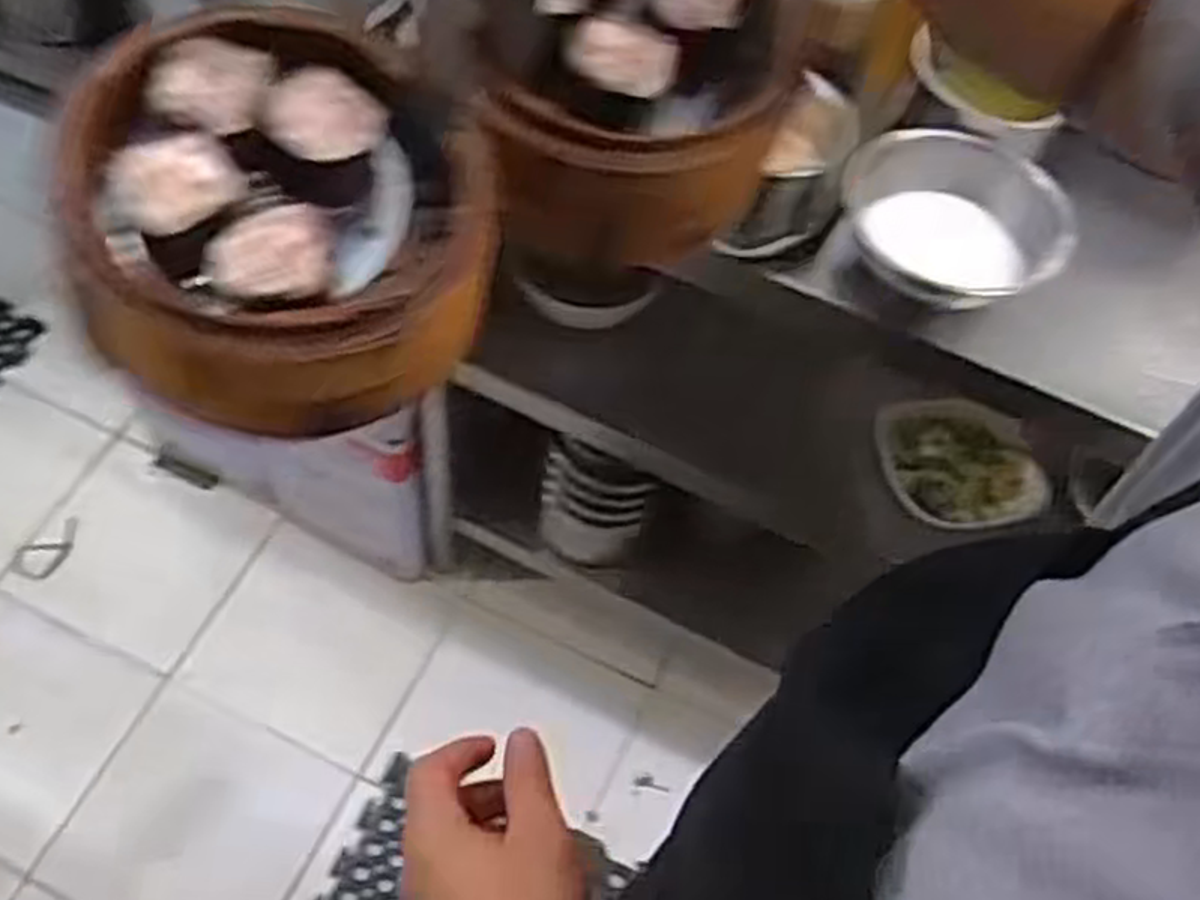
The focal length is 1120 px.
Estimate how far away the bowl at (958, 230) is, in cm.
80.6
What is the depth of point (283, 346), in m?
0.348
